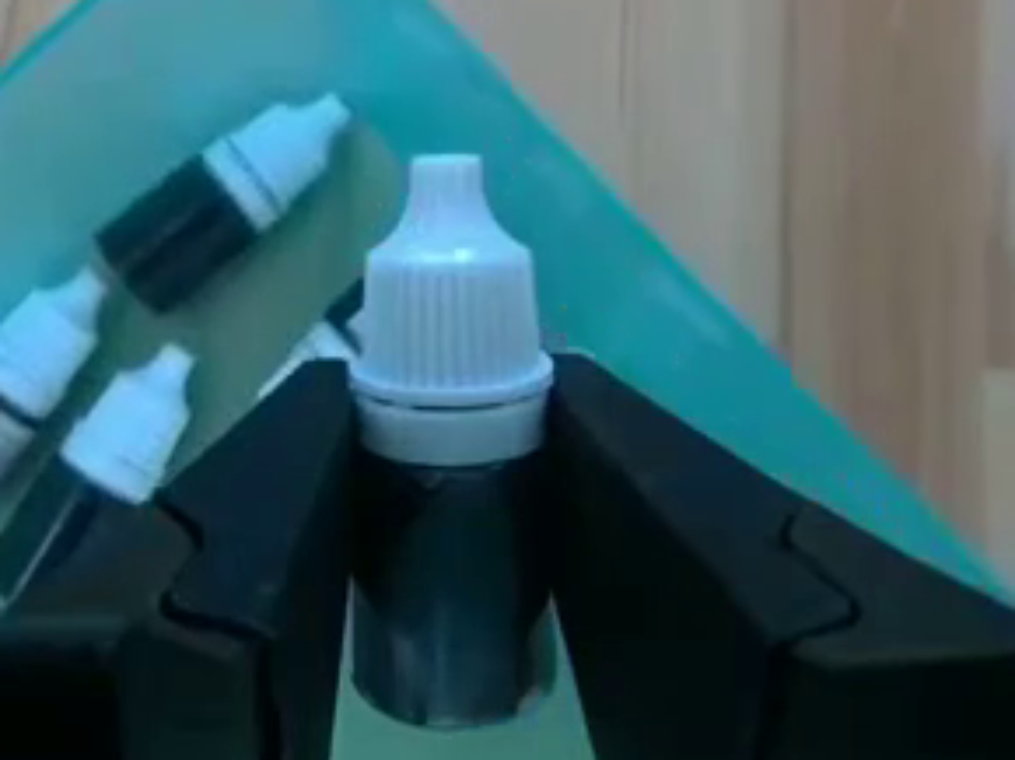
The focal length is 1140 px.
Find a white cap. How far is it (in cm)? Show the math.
Location: (127, 432)
Opposite edges: (97, 482), (191, 356)
Apparent span = √((191 - 97)² + (482 - 356)²) = 157 px
Real span ≈ 2.5 cm
Distance = focal length · real span / apparent span = 1140 · 2.5 / 157 = 18.2 cm
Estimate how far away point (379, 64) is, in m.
0.182
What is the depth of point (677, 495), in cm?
7.5
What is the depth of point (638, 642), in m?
0.077
